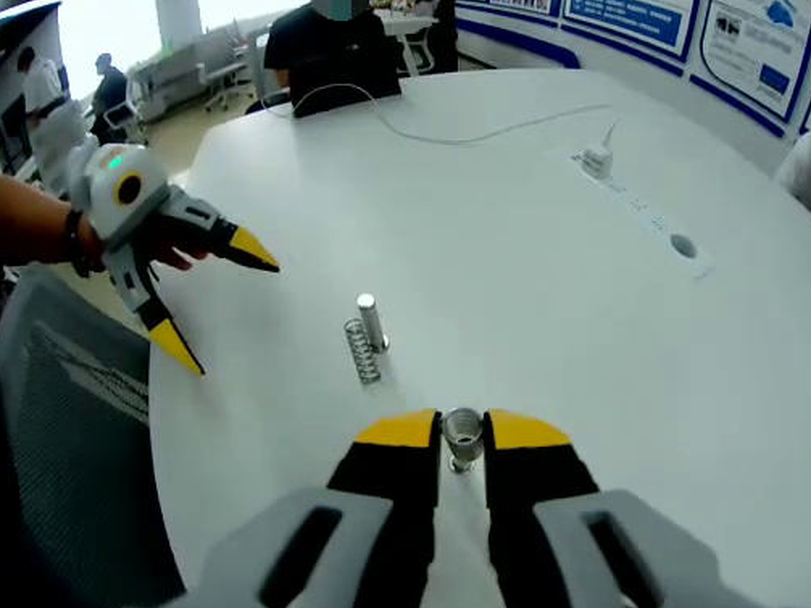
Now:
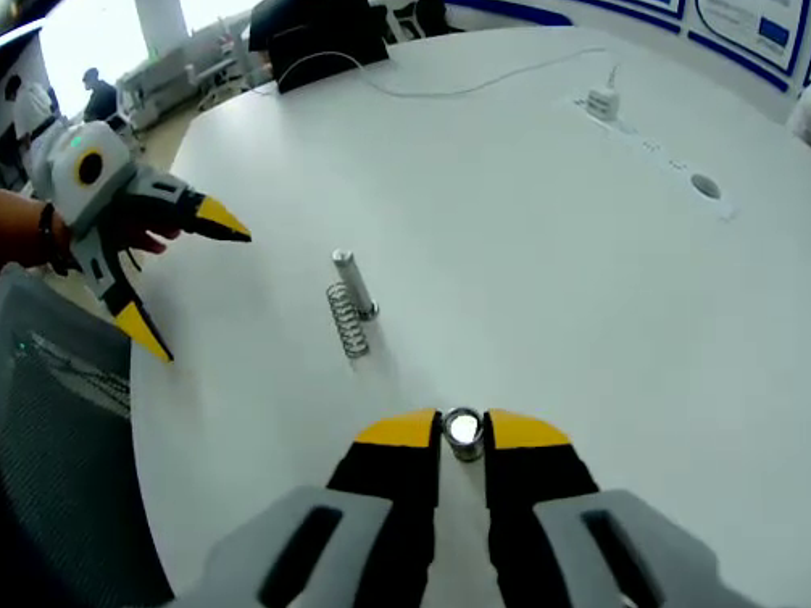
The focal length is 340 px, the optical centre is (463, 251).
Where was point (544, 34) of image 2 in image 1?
[548, 82]
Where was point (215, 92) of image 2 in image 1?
[223, 94]
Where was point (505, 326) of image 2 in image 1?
[494, 364]
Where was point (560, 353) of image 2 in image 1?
[538, 390]
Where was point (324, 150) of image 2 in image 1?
[340, 187]
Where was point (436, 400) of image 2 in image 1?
hidden
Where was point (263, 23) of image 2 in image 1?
[282, 41]
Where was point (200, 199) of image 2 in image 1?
[233, 229]
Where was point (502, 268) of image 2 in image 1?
[494, 315]
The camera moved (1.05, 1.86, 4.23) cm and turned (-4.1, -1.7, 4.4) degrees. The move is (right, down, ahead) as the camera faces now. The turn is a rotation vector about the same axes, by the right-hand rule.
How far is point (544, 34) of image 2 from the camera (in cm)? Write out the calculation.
Same point in image 1: (548, 82)
Lens distortion: too large to triangulate
Estimated depth ≈ 73.1 cm
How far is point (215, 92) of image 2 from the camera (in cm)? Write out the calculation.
Same point in image 1: (223, 94)
Lens distortion: too large to triangulate
Estimated depth ≈ 269.6 cm
